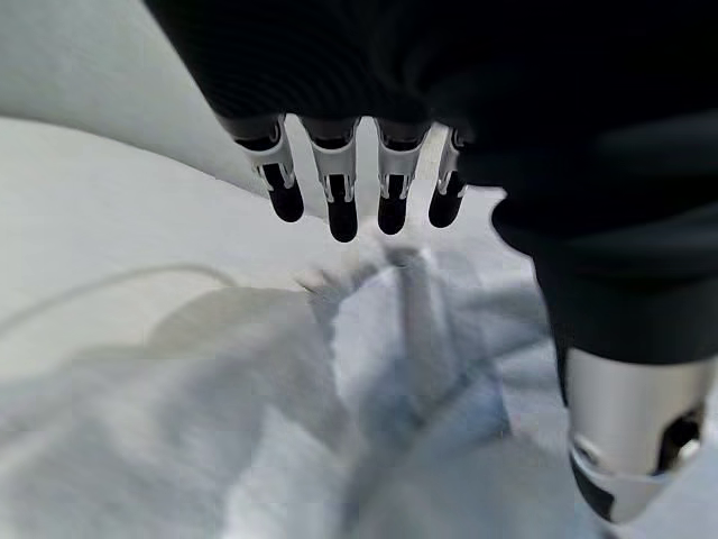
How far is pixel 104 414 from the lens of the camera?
0.381 feet

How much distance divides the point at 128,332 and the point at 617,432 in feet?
0.657

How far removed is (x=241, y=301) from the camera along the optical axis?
0.216m

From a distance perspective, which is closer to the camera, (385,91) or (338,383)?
(385,91)

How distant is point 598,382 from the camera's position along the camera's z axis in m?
0.062

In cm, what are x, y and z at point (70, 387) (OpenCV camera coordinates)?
(-11.3, 3.7, 13.3)

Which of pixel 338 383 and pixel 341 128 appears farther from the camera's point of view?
pixel 338 383

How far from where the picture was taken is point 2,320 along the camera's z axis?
160 millimetres

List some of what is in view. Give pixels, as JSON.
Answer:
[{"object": "cloth", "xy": [383, 372]}]

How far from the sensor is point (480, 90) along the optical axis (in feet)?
0.163

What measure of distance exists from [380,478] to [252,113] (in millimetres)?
126

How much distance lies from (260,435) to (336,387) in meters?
0.036

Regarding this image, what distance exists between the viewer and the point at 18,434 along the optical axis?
0.112m

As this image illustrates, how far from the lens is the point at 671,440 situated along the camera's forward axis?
0.061m

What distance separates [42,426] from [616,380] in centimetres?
16.0

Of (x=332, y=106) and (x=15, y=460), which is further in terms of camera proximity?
(x=15, y=460)

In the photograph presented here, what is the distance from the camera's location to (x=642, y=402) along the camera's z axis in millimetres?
59

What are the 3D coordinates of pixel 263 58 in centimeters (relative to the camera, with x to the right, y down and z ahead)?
(-1.9, -4.1, 6.3)
